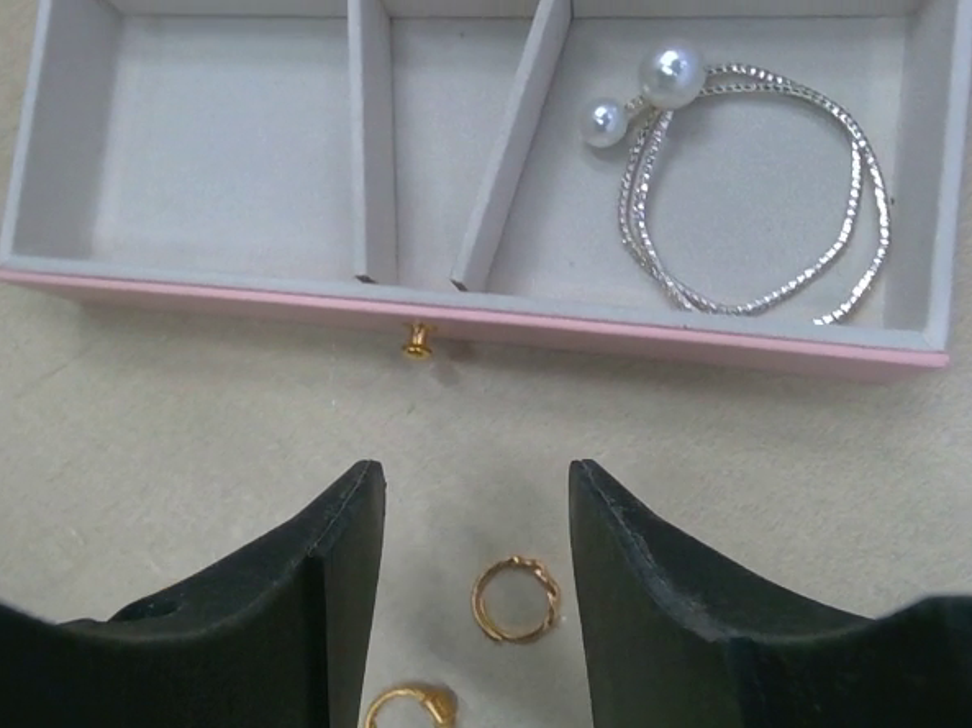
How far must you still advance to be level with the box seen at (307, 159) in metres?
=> Roughly 0.092m
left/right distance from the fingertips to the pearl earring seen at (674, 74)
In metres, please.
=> Right by 0.045m
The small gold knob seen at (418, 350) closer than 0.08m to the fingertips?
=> Yes
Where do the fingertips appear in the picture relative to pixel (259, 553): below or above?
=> Above
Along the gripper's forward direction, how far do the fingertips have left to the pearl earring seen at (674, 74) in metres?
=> Roughly 0.076m
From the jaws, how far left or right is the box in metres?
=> Left by 0.046m
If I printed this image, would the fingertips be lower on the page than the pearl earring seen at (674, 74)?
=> Yes
